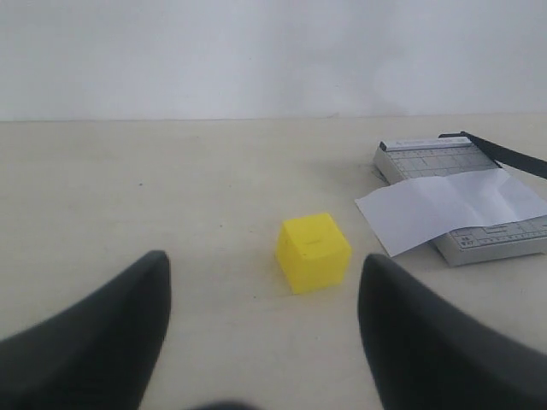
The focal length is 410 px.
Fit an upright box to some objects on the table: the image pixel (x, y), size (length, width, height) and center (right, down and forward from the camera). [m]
- yellow cube: [313, 254]; [0.063, 0.061, 0.064]; [0.042, 0.060, 0.482] m

